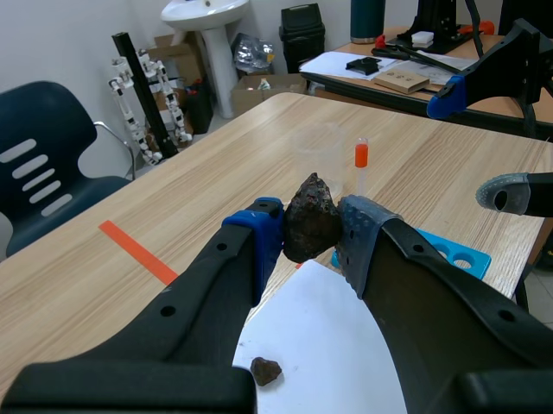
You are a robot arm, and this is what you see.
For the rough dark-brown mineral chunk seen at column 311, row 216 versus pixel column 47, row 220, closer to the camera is the rough dark-brown mineral chunk seen at column 311, row 216.
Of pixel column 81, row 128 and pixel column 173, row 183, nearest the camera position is pixel column 173, row 183.
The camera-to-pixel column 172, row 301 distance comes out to eighty millimetres.
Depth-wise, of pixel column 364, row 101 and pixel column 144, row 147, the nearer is pixel column 364, row 101.
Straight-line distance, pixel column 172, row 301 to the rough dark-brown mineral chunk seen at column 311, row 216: seventy-five millimetres.
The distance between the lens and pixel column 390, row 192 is five hundred four millimetres.
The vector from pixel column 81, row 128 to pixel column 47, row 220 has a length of three hundred twenty-nine millimetres.
